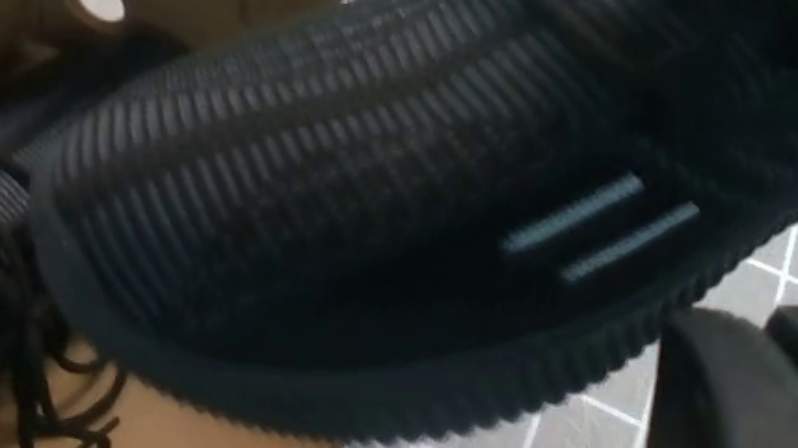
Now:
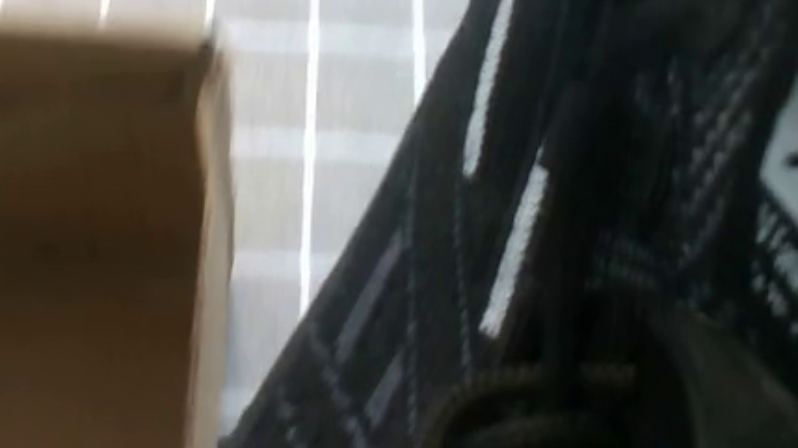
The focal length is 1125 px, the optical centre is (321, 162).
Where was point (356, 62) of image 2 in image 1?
hidden
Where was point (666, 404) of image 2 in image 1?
on the gripper
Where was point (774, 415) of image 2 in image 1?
on the gripper
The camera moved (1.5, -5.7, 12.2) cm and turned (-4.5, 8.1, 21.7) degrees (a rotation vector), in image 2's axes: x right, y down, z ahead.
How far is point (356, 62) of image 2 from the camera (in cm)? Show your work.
Same point in image 1: hidden, so can't triangulate
Depth ≈ 41.0 cm
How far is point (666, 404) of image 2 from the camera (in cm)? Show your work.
Same point in image 1: it moves with the camera, so can't triangulate
Depth ≈ 9.3 cm
